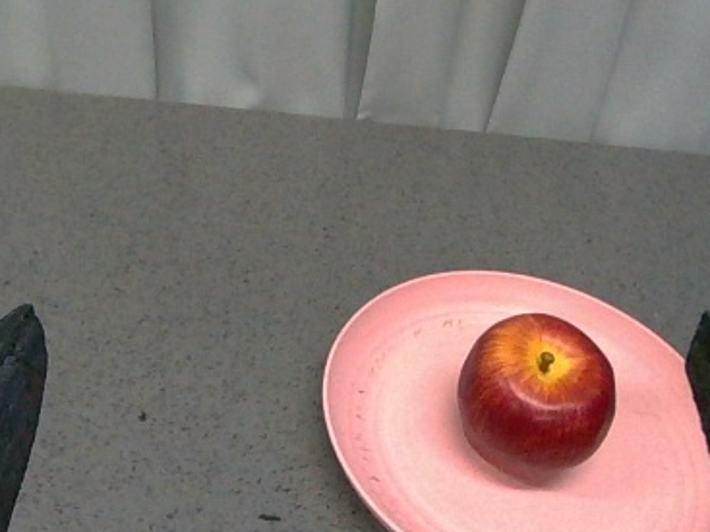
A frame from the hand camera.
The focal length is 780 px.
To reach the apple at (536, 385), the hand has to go right.
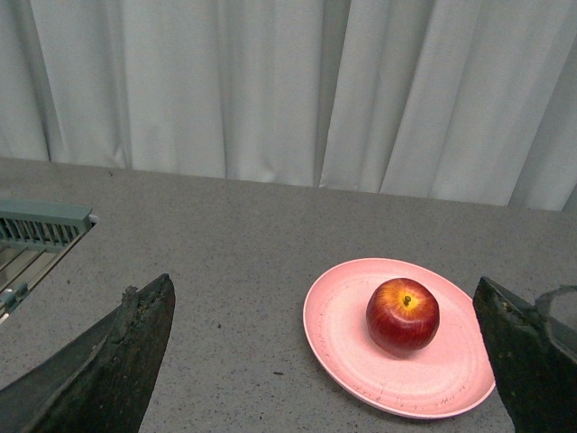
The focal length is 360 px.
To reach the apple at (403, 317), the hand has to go right.
